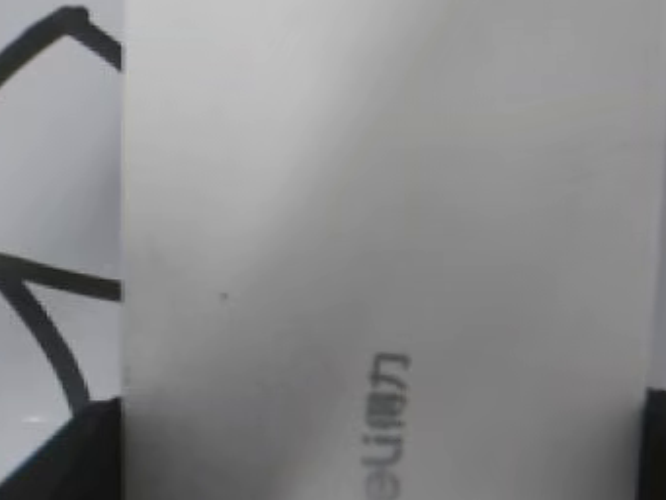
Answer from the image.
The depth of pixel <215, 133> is 106 mm.
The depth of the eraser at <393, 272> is 107 mm.
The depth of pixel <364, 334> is 108 mm.
